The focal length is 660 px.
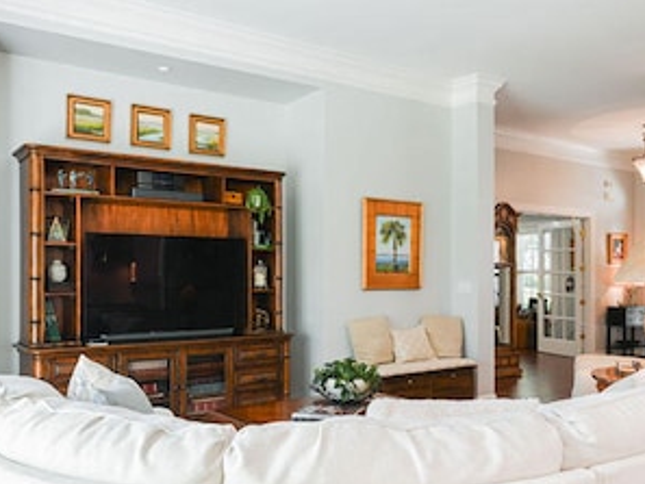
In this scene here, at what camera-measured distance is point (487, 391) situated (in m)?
5.77

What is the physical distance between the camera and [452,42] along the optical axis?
5006mm

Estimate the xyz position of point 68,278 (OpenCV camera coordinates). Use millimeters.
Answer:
(-1725, 262, 4547)

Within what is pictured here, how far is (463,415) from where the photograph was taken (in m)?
1.64

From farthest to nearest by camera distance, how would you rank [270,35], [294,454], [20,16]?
[270,35] → [20,16] → [294,454]

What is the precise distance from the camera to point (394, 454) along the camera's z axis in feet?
4.03

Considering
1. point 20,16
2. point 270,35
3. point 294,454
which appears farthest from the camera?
point 270,35

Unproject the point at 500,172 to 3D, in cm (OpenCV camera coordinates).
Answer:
(211, -80, 787)

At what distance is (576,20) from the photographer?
4.52 metres

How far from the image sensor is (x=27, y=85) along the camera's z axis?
463 centimetres

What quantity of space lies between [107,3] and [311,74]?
5.24ft

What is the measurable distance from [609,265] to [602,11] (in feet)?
17.9

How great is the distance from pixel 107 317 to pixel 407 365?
2.32 metres

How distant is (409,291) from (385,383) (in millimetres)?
1023

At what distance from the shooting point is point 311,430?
1.28 m

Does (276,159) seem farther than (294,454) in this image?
Yes

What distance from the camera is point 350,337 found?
531 cm

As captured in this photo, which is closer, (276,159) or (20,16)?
(20,16)

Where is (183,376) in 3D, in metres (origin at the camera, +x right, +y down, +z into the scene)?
(-0.96, 0.94, 4.58)

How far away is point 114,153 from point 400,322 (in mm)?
2682

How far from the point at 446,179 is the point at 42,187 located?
3.42m

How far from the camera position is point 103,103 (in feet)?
15.9

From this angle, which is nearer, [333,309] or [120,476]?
[120,476]
